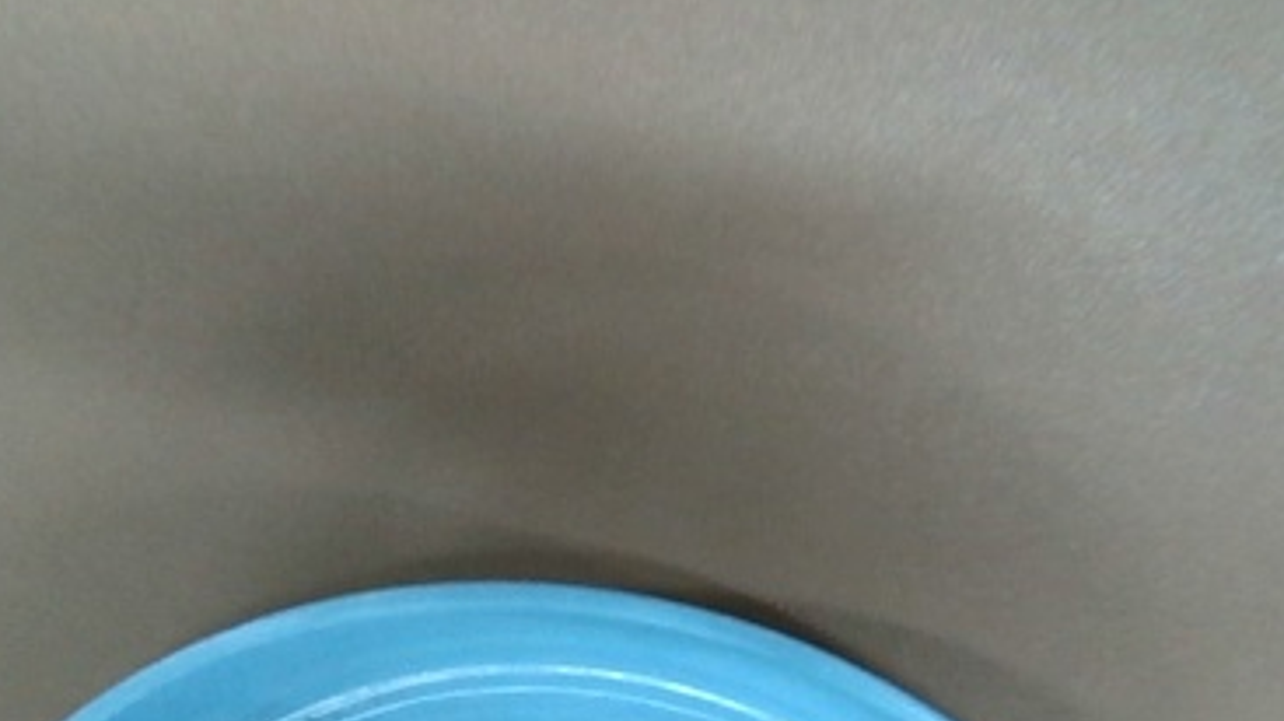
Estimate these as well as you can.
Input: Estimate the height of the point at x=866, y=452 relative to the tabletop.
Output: 0.0 inches
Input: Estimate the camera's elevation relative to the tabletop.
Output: 7.2 inches
